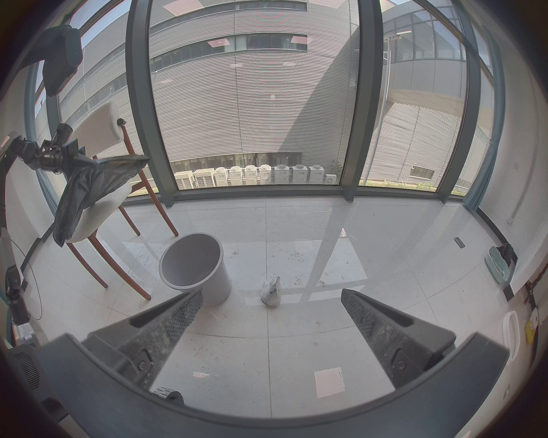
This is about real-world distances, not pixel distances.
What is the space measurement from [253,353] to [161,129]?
4.727 feet

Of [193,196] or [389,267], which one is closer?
[389,267]

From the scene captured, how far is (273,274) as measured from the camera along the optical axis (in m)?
0.661

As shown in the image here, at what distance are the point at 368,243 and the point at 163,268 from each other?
3.278 feet

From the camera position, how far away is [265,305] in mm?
554

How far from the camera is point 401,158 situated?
1013 millimetres

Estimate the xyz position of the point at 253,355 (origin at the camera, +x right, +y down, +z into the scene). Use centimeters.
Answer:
(-6.4, 47.4, 40.7)

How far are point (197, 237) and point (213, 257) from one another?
105 mm

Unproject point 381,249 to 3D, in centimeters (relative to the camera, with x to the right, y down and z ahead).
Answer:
(63.0, 17.2, 73.1)

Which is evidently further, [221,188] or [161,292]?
[221,188]

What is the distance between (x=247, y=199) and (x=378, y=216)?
100.0 cm

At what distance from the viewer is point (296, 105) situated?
0.820 meters

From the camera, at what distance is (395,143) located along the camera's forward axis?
937 millimetres

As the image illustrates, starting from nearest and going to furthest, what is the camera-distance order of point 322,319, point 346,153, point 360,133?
point 322,319 < point 360,133 < point 346,153

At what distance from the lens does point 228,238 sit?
832 millimetres

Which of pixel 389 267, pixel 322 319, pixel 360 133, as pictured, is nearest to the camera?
pixel 322 319

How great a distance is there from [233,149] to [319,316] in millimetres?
1123

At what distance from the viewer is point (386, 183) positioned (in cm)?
116.7

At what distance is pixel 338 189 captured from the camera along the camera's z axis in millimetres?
1132

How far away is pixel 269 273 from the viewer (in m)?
0.665

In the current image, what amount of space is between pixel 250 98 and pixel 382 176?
124.7cm

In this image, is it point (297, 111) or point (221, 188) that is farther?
point (221, 188)

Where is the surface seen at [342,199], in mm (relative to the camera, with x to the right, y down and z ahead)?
(559, -160, 1116)
